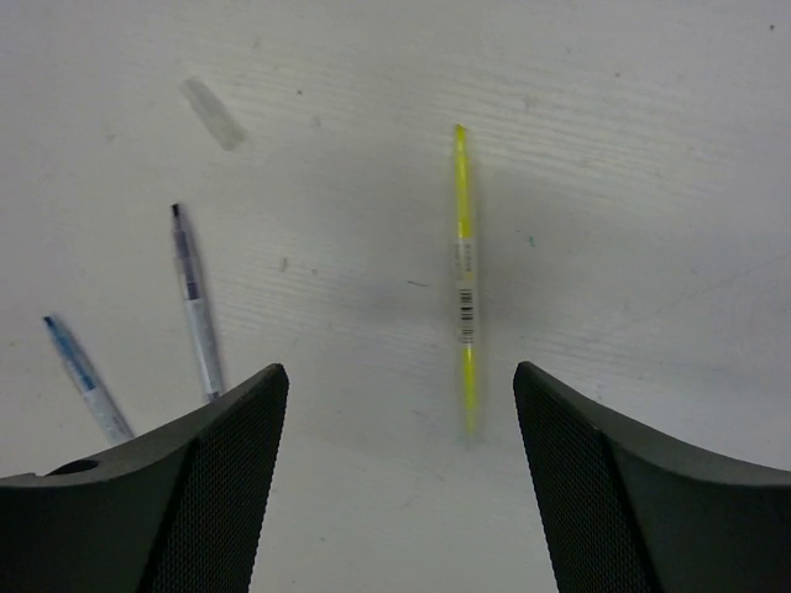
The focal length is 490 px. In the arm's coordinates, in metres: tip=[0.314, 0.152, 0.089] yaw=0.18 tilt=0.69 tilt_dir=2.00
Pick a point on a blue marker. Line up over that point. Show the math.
Blue marker: pixel (108, 416)
Where the gripper would land: (435, 310)
Offset right in the image ≈ -0.175 m
Offset up in the image ≈ -0.065 m
Image right, in the arm's axes = (cos(yaw), sin(yaw)) = (cos(0.18), sin(0.18)) = (0.984, 0.179)
Image up, in the arm's axes = (-sin(yaw), cos(yaw)) = (-0.179, 0.984)
Move = offset right × image right + offset up × image up = -0.175 × (0.984, 0.179) + (-0.065) × (-0.179, 0.984) = (-0.161, -0.095) m
Goal = tip + move = (0.314, 0.152) + (-0.161, -0.095) = (0.153, 0.057) m
Distance to move = √((-0.161)² + (-0.095)²) = 0.187 m
Lined up before the move (within 0.02 m)? 0.187 ≥ 0.02, so no
